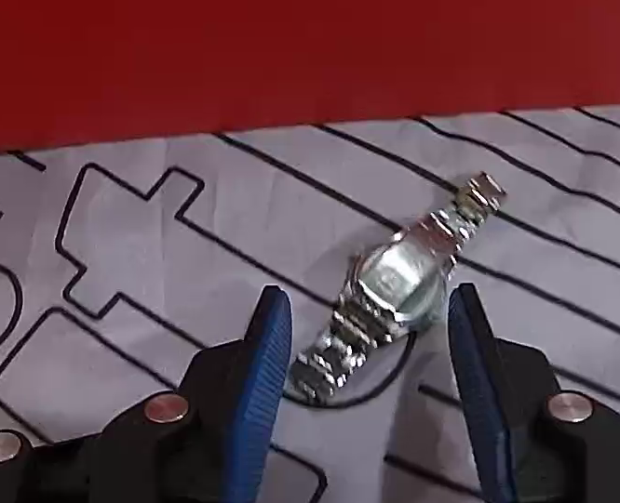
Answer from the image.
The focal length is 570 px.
Query: Answer this for the image: the point at (559, 39) closer to the camera than the point at (149, 407)? (Y/N)
Result: N
Query: Tell me how far into the scene the point at (7, 169) sits, measured from the camera. Measure in mm. A rough figure will do. Don't use digits.
Result: one hundred forty-five millimetres
Query: Tell me if the point at (295, 330) is nearer to the camera than 190 millimetres. (Y/N)
Result: Y
Query: Distance of the point at (149, 407) relative to the point at (295, 330) in mm? A rough figure will do. Don't use digits.
Result: fifty-four millimetres
Query: Range to the point at (607, 21) in mm? A rough figure will do. Don't use digits.
Result: one hundred thirty-nine millimetres
